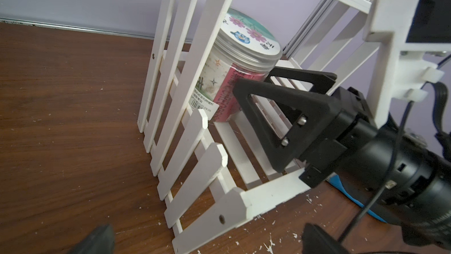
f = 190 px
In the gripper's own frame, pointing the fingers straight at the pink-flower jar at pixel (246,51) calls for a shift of 0.039 m right and 0.061 m up.
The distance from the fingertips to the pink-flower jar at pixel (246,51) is 0.136 m.
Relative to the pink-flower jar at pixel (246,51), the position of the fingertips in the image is lower.
